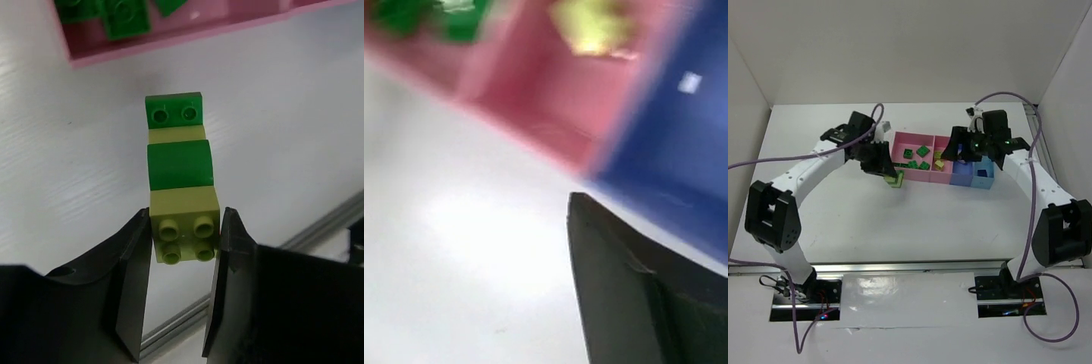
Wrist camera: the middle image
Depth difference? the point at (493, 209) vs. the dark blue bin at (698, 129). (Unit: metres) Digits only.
0.058
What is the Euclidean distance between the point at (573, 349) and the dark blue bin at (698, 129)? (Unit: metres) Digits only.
0.161
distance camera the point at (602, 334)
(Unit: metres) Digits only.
0.111
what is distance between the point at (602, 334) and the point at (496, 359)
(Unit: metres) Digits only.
0.269
